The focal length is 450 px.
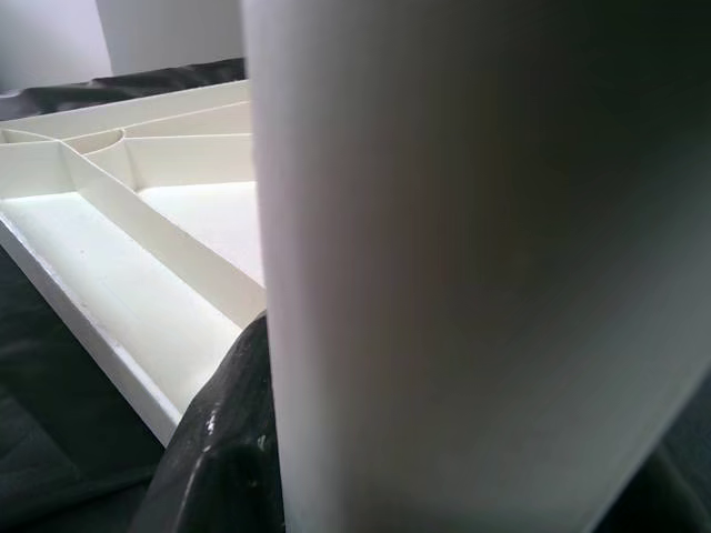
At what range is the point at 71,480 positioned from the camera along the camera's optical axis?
143 millimetres

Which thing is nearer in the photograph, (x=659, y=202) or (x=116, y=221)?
(x=659, y=202)

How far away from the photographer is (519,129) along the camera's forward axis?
4.7cm

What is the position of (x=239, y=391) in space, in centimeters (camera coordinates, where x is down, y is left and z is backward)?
(1.8, 1.6, -6.4)

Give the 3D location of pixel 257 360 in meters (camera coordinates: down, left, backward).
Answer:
(0.015, 0.015, -0.069)

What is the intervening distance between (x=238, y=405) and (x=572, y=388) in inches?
1.79

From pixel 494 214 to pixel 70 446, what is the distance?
0.16 meters

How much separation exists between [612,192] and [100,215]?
0.870ft

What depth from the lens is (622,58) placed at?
0.144 feet

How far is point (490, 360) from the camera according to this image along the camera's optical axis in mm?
57

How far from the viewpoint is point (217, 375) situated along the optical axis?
7.0cm

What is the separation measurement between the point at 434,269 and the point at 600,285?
0.80 inches

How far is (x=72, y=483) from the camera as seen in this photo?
0.466ft

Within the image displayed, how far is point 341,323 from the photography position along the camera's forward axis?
60 millimetres

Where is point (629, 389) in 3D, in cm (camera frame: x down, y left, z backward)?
(1.8, -3.9, -6.3)

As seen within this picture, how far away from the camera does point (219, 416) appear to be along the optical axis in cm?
6.1

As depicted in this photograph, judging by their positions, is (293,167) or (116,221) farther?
(116,221)

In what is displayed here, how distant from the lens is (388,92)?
4.8 cm

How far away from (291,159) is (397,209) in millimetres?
16

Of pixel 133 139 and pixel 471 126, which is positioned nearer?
pixel 471 126

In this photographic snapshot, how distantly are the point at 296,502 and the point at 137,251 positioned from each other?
0.19 m
